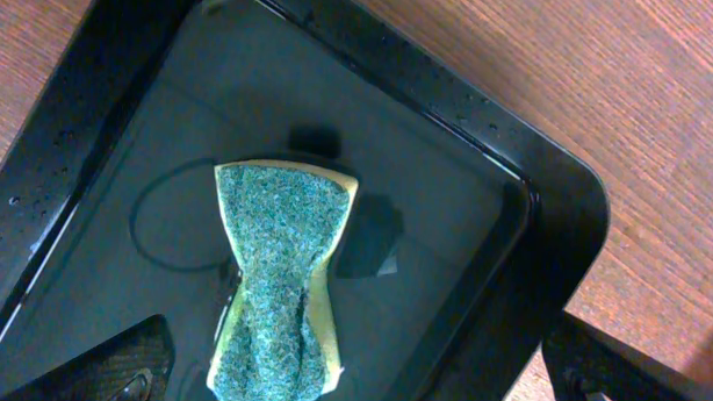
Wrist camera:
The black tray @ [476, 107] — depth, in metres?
0.14 metres, roughly.
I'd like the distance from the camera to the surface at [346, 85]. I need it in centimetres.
About 16 centimetres.
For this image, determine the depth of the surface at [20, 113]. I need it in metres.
It's roughly 0.15 metres from the lens.
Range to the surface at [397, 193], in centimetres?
Approximately 17 centimetres.
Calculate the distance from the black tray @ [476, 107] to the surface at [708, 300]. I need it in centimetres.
18 centimetres
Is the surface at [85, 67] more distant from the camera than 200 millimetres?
No.
